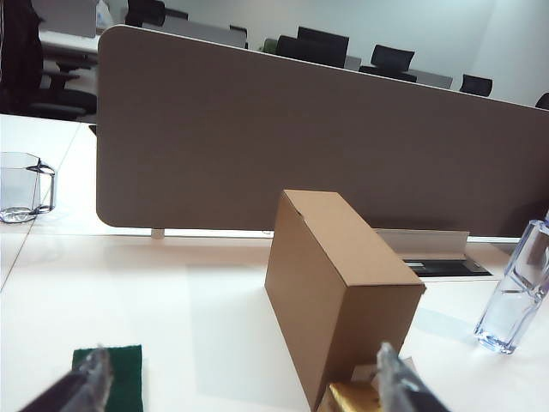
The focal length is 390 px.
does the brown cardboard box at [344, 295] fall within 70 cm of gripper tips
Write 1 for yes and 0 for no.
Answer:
1
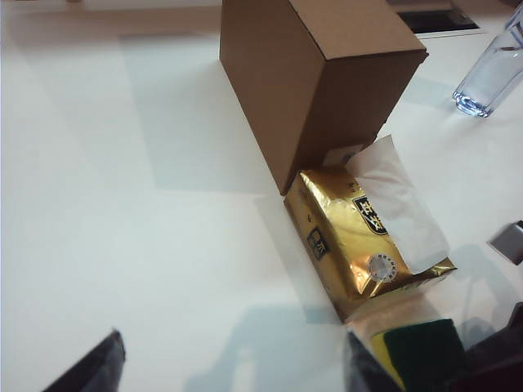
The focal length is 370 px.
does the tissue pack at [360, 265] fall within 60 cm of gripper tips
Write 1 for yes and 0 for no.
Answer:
1
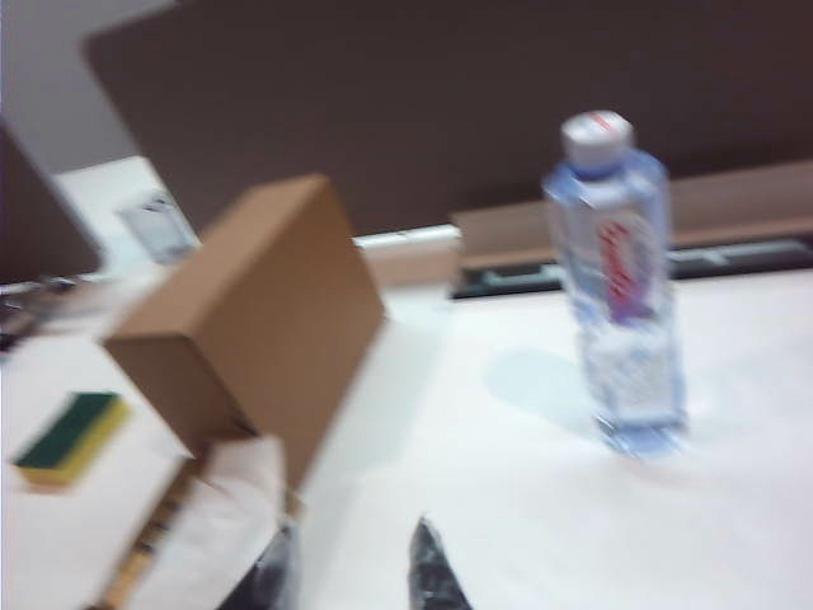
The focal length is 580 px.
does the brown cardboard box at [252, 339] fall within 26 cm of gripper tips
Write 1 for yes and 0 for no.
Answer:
0
